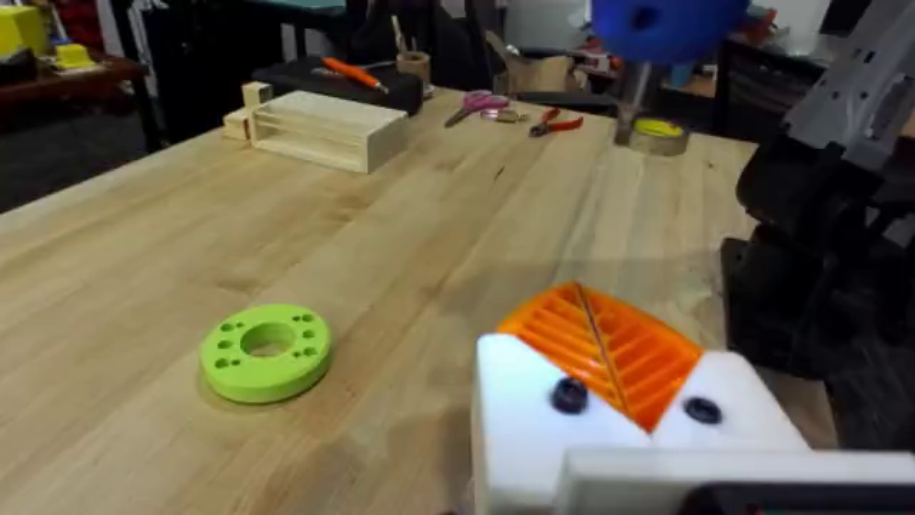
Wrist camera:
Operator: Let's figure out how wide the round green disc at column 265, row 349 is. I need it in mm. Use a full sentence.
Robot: The width of the round green disc at column 265, row 349 is 87 millimetres.
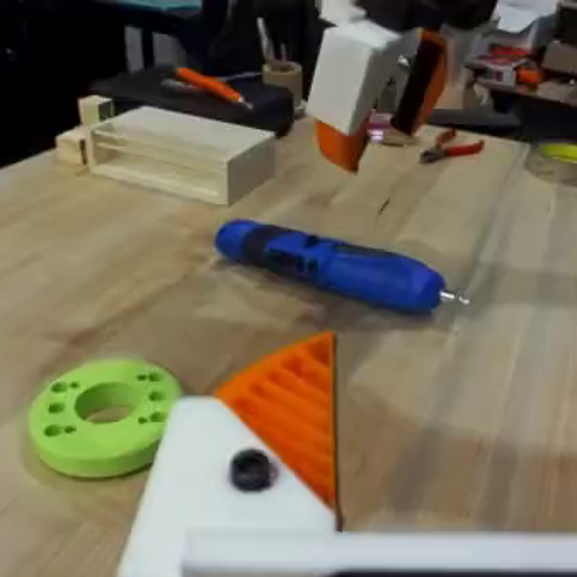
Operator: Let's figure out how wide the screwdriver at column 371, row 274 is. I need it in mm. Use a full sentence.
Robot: The width of the screwdriver at column 371, row 274 is 41 millimetres.
